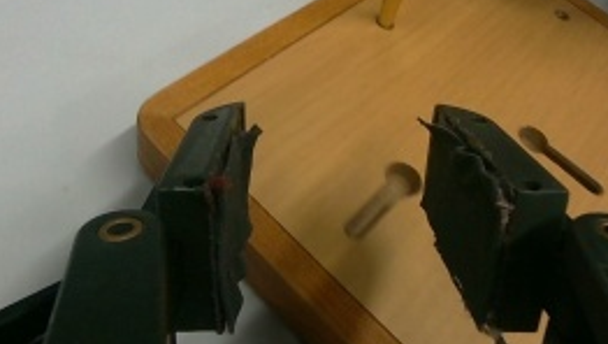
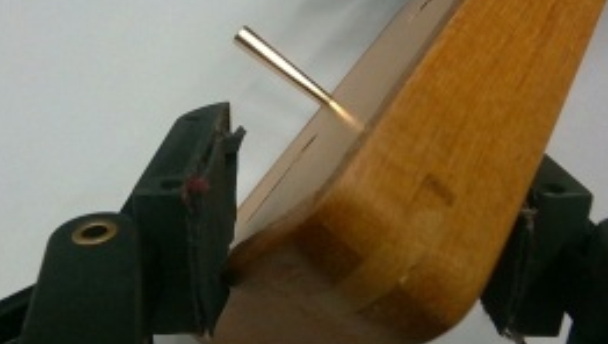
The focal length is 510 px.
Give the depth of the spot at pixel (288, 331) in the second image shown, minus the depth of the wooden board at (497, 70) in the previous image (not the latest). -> -7.0 cm
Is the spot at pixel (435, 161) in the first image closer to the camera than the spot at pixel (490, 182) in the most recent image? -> No
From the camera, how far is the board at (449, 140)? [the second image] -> About 6.7 cm
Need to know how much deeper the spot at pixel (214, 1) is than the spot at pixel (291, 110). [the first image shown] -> About 4.3 cm
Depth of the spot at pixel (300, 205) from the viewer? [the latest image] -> About 6.5 cm
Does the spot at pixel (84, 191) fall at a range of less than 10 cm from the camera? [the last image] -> No
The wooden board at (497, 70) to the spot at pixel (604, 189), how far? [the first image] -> About 4.7 cm
